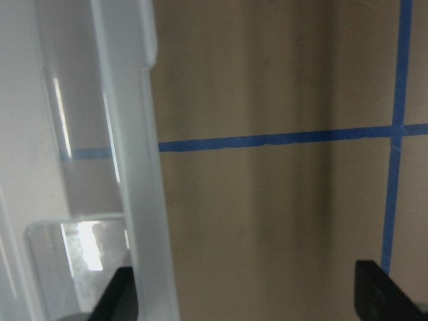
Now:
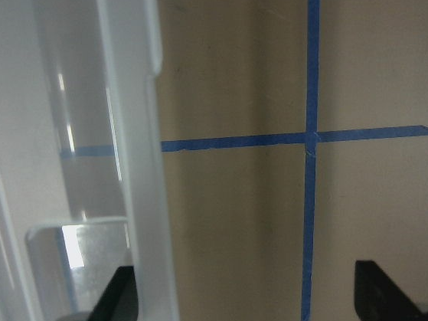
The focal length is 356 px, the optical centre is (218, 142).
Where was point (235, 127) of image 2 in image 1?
[320, 121]
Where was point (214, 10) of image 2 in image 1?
[305, 1]
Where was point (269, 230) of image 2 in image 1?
[348, 226]
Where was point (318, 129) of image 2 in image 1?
[405, 123]
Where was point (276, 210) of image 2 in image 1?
[356, 205]
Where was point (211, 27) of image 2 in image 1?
[301, 19]
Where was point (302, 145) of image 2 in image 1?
[388, 139]
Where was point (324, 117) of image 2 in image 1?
[411, 110]
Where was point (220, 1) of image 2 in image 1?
out of view
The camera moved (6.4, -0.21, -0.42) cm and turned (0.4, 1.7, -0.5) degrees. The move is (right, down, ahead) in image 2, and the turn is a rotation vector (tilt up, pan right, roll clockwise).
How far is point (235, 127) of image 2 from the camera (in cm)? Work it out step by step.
Same point in image 1: (320, 121)
Lens distortion: small
Without the rotation = (320, 121) rotated by (-0.4, -1.7, 0.5) degrees = (309, 124)
Parallax in x = 309 - 235 = 74 px
Pixels from centre = 309 - 218 = 91 px
Depth = (focal length * move right - pixels from centre * move ahead) / parallax = (356 * 6.4 - 91 * (-0.42)) / 74 = (2278.4 - (-38.22)) / 74 = 2316.62 / 74 = 31.3 cm
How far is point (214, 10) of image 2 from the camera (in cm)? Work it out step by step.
Same point in image 1: (305, 1)
Lens distortion: small
Without the rotation = (305, 1) rotated by (-0.4, -1.7, 0.5) degrees = (295, 6)
Parallax in x = 295 - 214 = 81 px
Pixels from centre = 295 - 218 = 77 px
Depth = (focal length * move right - pixels from centre * move ahead) / parallax = (356 * 6.4 - 77 * (-0.42)) / 81 = (2278.4 - (-32.34)) / 81 = 2310.74 / 81 = 28.5 cm
